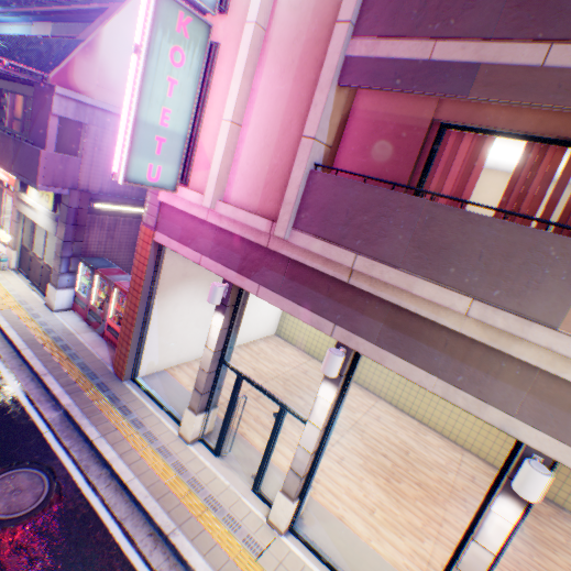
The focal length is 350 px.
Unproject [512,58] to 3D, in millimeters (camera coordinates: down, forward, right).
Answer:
(-2825, 4430, 2805)

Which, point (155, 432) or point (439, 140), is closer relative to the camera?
point (439, 140)

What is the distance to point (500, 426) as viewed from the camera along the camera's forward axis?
16.5 feet

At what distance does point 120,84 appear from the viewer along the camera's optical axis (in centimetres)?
1092

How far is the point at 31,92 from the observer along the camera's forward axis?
42.5 ft

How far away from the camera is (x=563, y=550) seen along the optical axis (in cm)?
944

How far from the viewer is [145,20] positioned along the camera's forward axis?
19.2ft

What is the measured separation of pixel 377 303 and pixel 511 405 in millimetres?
2182

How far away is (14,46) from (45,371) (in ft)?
40.0

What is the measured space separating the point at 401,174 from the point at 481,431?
966 centimetres

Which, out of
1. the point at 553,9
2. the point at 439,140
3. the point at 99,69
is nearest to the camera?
the point at 553,9

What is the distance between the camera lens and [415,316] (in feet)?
18.1

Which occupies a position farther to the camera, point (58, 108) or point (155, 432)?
point (58, 108)

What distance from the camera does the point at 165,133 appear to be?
6.85m

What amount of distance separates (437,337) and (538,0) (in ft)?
14.4

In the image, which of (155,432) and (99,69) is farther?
(99,69)

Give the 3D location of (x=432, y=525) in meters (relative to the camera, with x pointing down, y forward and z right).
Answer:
(5.66, 8.79, 3.46)

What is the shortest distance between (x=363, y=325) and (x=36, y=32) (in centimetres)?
2127

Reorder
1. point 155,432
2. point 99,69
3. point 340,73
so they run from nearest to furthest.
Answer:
point 340,73 < point 155,432 < point 99,69

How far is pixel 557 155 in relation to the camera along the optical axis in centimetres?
565

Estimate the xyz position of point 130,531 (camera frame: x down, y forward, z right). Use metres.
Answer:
(4.52, 6.51, -2.87)

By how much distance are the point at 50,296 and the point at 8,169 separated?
4.57 meters

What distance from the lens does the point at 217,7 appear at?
21.7 feet
